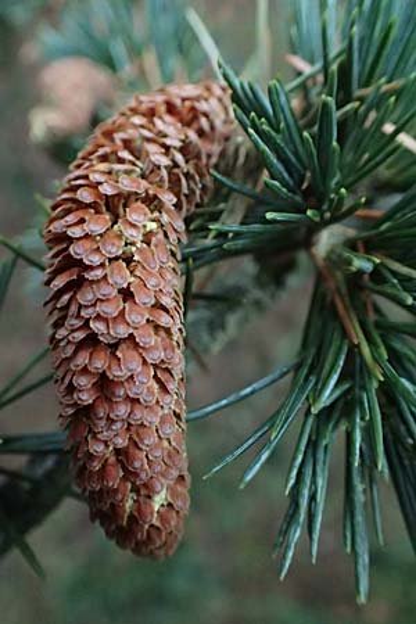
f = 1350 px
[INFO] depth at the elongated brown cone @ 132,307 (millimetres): 133
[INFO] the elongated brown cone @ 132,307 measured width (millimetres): 13
